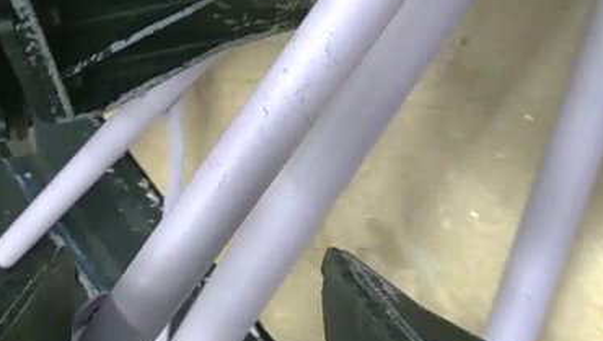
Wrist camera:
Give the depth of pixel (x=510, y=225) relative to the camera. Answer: approximately 22.0 cm
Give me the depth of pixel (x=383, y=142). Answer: approximately 23.6 cm
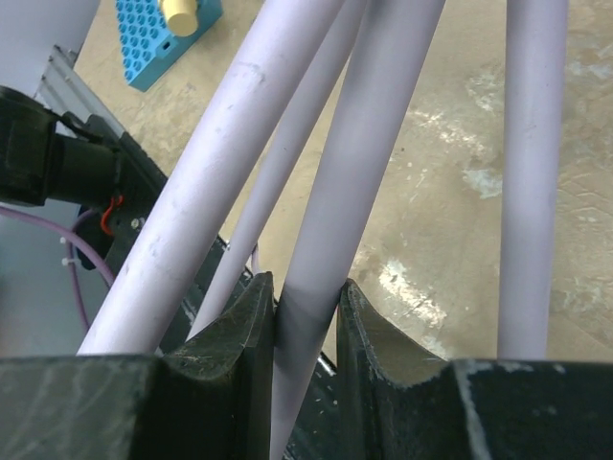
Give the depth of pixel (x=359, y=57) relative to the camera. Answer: approximately 10.4 cm
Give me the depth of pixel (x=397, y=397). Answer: approximately 4.7 cm
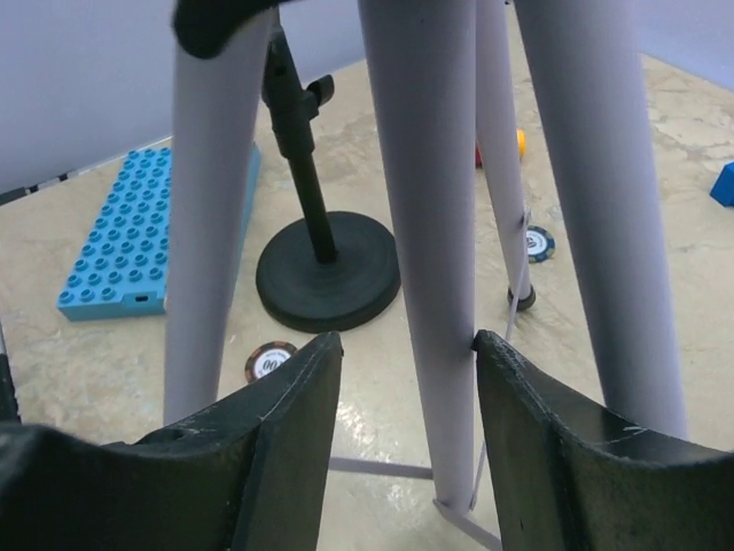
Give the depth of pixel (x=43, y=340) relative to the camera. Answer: approximately 39.3 cm
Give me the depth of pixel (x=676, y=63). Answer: approximately 56.8 cm
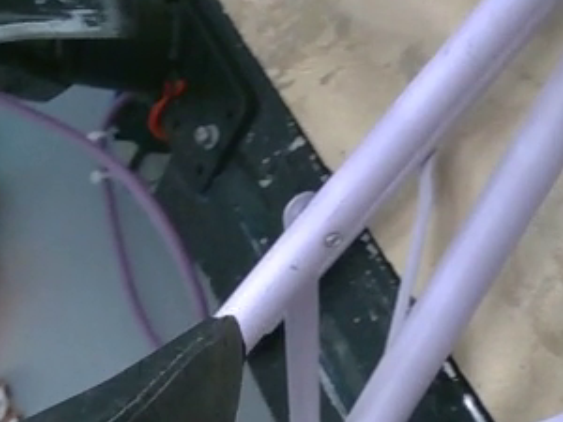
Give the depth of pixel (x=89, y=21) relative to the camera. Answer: approximately 17.9 cm
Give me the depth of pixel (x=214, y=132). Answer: approximately 46.5 cm
